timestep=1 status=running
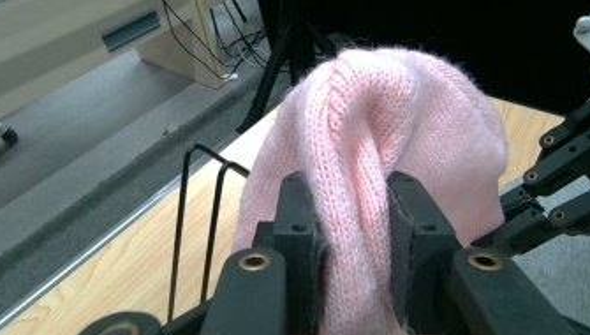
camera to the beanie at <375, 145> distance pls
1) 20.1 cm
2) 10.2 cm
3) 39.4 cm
2
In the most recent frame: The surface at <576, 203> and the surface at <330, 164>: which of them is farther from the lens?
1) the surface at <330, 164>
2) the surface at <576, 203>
2
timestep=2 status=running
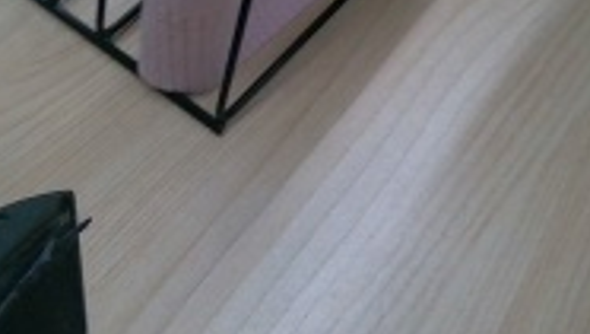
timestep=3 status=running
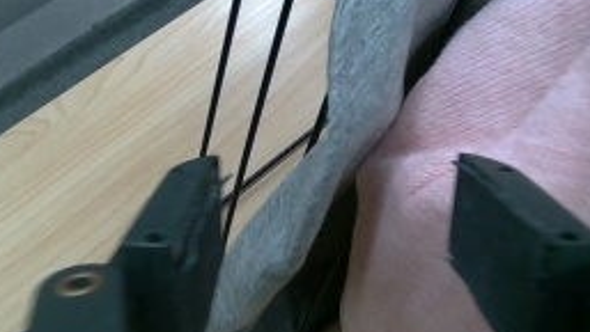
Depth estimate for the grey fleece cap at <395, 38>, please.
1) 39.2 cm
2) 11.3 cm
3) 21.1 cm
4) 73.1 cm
2
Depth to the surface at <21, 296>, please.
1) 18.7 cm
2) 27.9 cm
2
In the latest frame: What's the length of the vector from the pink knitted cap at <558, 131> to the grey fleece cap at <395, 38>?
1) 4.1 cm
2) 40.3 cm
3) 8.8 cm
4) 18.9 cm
1
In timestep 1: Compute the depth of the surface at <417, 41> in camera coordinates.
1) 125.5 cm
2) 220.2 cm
1
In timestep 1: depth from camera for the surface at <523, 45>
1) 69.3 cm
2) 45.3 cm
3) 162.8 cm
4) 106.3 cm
4
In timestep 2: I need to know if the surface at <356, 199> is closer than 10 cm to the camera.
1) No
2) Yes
1
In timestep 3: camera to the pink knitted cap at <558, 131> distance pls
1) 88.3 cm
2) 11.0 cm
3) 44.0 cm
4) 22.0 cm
2
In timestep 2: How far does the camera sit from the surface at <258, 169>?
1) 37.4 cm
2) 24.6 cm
2
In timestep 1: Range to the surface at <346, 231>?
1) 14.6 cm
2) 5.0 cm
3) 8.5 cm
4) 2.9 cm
3
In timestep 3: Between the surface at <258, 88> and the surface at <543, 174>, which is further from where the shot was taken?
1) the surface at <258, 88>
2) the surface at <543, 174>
1
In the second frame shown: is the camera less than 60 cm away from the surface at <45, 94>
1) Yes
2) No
1
